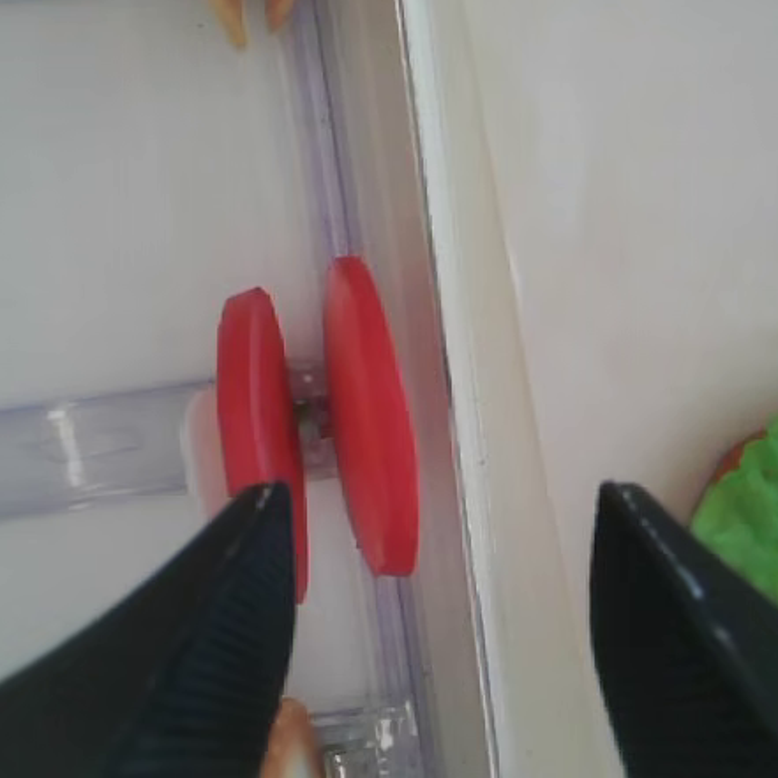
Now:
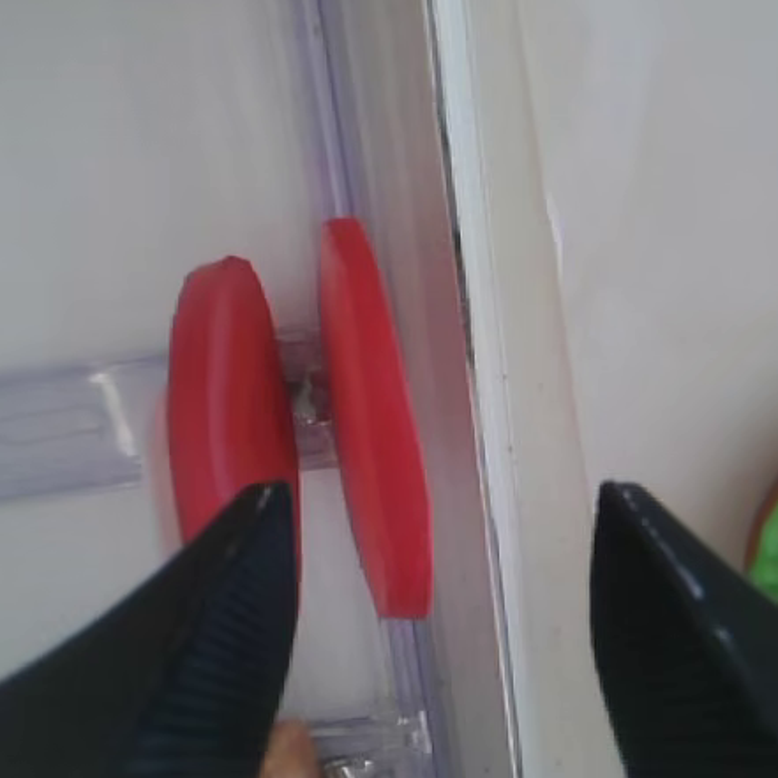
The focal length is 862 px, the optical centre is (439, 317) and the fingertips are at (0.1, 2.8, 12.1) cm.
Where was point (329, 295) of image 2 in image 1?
[334, 324]
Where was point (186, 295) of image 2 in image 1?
[227, 316]
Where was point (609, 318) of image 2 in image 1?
[561, 348]
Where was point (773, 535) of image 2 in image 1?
[701, 525]
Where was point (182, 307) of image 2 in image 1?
[224, 326]
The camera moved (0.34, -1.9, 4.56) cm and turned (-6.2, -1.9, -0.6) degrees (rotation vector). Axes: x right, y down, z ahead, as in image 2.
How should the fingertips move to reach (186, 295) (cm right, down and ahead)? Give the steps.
In image 1: (227, 316)
Lens distortion: small
With the camera's turn undone = (227, 316) rotated by (6.2, 1.9, 0.6) degrees = (256, 221)
Parallax in y = 221 - 295 = -74 px
Pixels from centre = 221 - 317 = -96 px
Depth = (focal length * move down - pixels from centre * move ahead) / parallax = (862 * (-1.9) - (-96) * 4.56) / (-74) = (-1637.8 - (-437.76)) / (-74) = -1200.04 / (-74) = 16.2 cm
Right of the camera = (x - centre x) * depth / focal length = (186 - 439) * 16.2 / 862 = -4.8 cm
Down from the camera = (y - centre y) * depth / focal length = (295 - 317) * 16.2 / 862 = -0.4 cm
From the fingertips = (right, down, depth) - fingertips = (-4.8, -0.4, 16.2) - (0.1, 2.8, 12.1) = (-4.9, -3.2, 4.1) cm
Between the fingers? no
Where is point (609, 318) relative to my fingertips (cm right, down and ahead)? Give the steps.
In image 1: (561, 348)
Lens distortion: small
With the camera's turn undone = (561, 348) rotated by (6.2, 1.9, 0.6) degrees = (591, 256)
Parallax in y = 256 - 318 = -62 px
Pixels from centre = 256 - 317 = -61 px
Depth = (focal length * move down - pixels from centre * move ahead) / parallax = (862 * (-1.9) - (-61) * 4.56) / (-62) = (-1637.8 - (-278.16)) / (-62) = -1359.64 / (-62) = 21.9 cm
Right of the camera = (x - centre x) * depth / focal length = (609 - 439) * 21.9 / 862 = 4.3 cm
Down from the camera = (y - centre y) * depth / focal length = (318 - 317) * 21.9 / 862 = 0.0 cm
From the fingertips = (right, down, depth) - fingertips = (4.3, 0.0, 21.9) - (0.1, 2.8, 12.1) = (4.2, -2.8, 9.8) cm
Between the fingers? no
